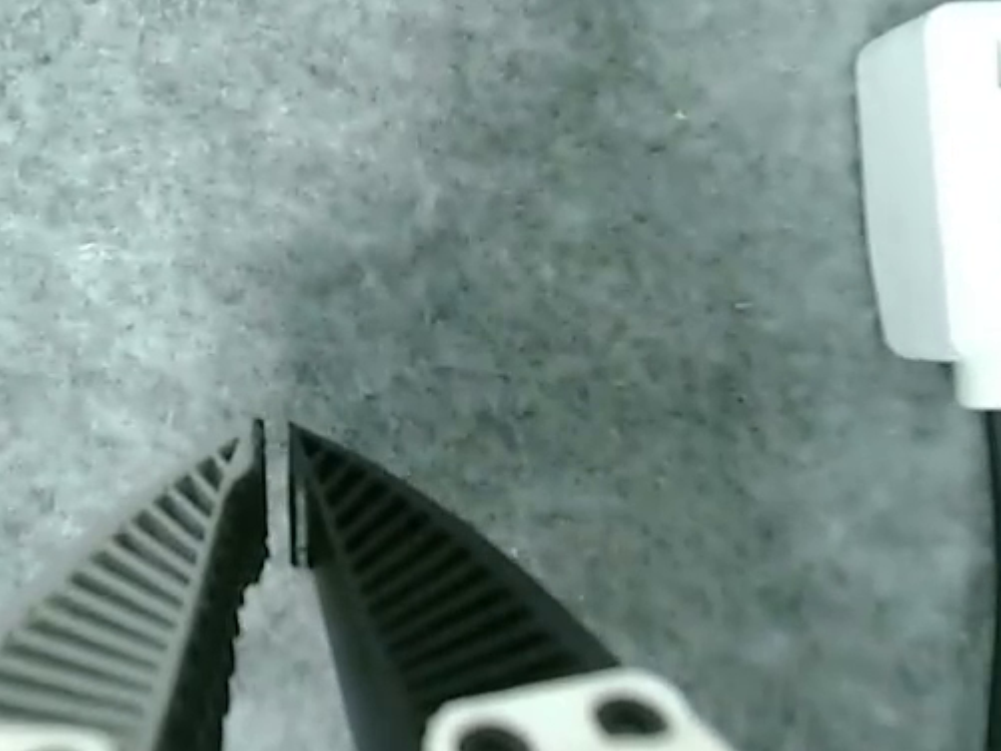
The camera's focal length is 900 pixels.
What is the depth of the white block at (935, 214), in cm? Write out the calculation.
Actual size: about 4.9 cm
Edge pixels: (935, 8), (935, 360)
Apparent size = 360 - 8 = 352 px
Depth = focal length * actual size / apparent size = 900 * 4.9 / 352 = 12.5 cm
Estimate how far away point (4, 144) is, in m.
0.146
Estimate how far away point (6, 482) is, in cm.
14.5
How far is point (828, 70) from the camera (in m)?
0.142
